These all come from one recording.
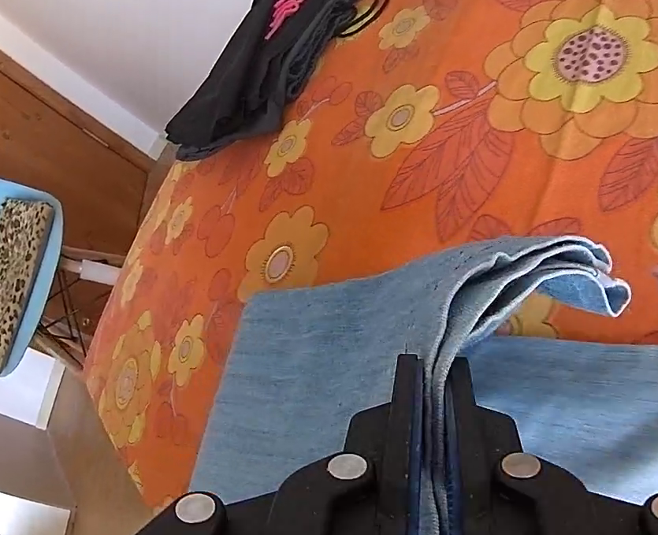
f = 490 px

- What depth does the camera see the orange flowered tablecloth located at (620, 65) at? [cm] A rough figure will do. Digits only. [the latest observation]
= 26
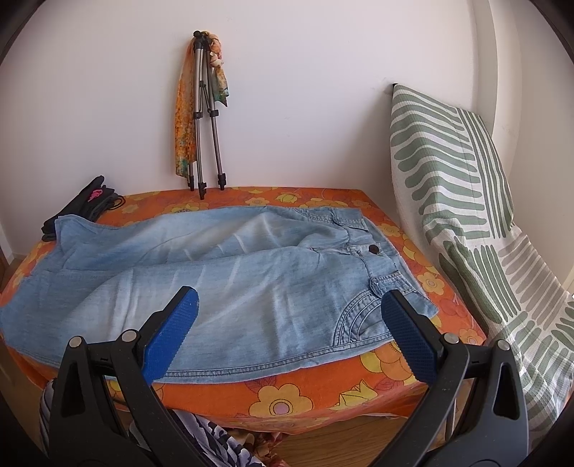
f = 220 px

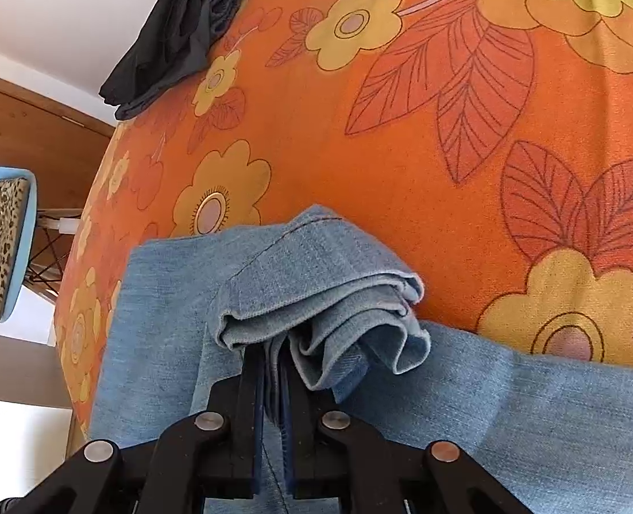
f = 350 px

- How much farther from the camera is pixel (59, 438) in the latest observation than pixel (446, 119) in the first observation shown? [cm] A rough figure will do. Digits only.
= 79
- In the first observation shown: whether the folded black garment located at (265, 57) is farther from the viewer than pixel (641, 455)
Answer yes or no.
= yes
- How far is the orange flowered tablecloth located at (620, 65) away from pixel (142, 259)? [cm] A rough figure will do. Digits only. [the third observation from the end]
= 62
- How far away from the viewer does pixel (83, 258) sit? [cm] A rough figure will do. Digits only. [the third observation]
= 41
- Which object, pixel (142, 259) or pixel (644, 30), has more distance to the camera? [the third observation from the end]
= pixel (142, 259)
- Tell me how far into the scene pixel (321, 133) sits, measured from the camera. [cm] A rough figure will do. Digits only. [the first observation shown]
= 45
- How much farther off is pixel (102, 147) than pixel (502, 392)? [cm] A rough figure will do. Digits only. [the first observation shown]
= 153
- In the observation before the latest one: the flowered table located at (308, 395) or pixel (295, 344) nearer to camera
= flowered table located at (308, 395)
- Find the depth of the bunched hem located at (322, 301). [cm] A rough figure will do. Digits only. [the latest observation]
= 10
